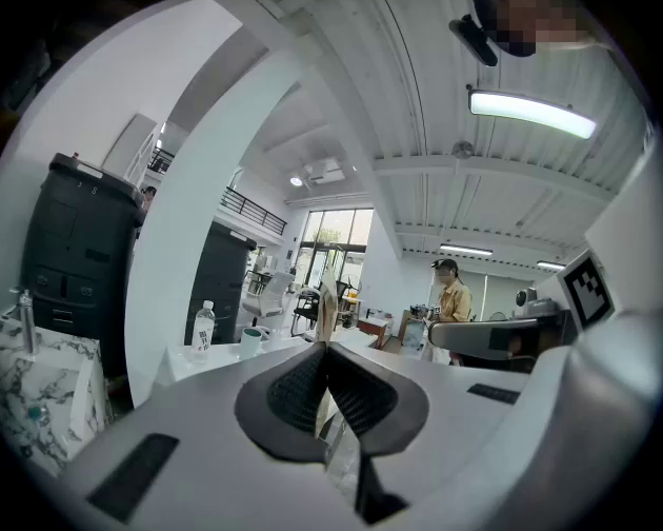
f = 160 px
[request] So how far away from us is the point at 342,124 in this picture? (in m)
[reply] It's 1.170 meters away.
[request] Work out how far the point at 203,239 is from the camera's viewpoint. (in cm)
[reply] The point at 203,239 sits about 42.9 centimeters away.
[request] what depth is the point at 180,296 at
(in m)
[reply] 0.379 meters from the camera.
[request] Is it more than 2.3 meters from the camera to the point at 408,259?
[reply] Yes.
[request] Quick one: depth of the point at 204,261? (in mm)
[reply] It's 665 millimeters away.
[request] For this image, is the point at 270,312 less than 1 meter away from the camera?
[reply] No.
